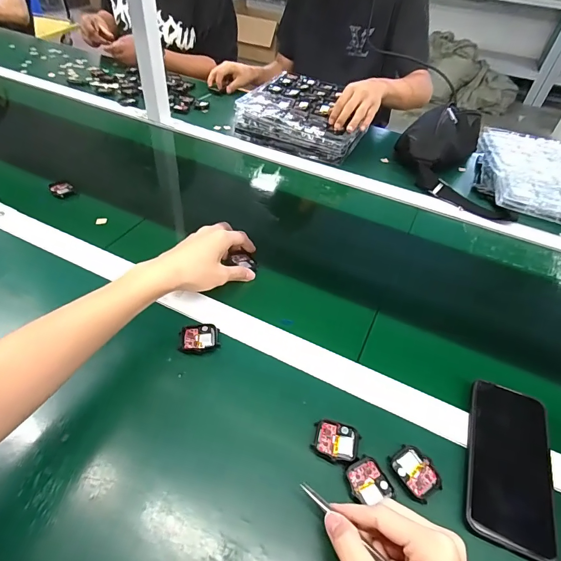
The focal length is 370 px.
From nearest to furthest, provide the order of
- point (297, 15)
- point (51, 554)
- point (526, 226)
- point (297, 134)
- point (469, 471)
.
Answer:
1. point (51, 554)
2. point (469, 471)
3. point (526, 226)
4. point (297, 134)
5. point (297, 15)

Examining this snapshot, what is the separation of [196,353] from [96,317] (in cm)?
12.5

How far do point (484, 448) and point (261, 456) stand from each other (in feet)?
0.758

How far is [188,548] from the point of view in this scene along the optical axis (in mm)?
312

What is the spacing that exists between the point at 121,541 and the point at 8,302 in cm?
37.3

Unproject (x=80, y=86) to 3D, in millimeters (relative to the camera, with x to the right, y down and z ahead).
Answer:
(-546, -531, 1001)

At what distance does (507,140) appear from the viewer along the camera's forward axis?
2.751 feet

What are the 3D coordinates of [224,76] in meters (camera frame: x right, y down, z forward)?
(-0.161, -0.588, 1.057)

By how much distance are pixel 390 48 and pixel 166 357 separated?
1.059 meters

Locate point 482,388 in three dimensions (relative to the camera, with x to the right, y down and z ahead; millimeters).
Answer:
(234, 124, 423)

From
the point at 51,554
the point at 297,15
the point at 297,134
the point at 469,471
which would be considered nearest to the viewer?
the point at 51,554

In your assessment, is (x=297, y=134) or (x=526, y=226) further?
(x=297, y=134)

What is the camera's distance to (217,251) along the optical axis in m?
0.477

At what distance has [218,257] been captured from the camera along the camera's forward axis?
48.0 cm

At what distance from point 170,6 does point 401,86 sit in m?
0.785

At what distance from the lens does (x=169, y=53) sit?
1.157 m

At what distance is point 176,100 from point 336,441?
3.081 ft

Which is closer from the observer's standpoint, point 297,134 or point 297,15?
point 297,134

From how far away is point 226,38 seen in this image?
1.180 meters

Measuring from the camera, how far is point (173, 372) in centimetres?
42.4

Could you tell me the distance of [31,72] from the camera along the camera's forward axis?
41.56 inches

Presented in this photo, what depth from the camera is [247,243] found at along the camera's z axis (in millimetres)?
545

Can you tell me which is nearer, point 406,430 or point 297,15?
point 406,430
